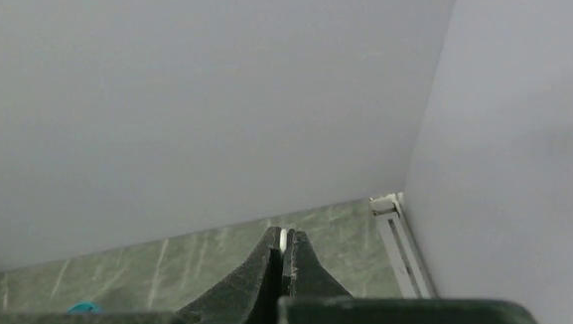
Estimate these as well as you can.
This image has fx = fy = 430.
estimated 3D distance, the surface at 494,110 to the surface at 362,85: 156 millimeters
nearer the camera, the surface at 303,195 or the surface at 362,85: the surface at 362,85
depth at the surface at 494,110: 404 millimeters
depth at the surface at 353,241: 652 millimeters
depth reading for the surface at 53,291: 631 millimeters
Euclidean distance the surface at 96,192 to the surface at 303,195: 289 millimeters
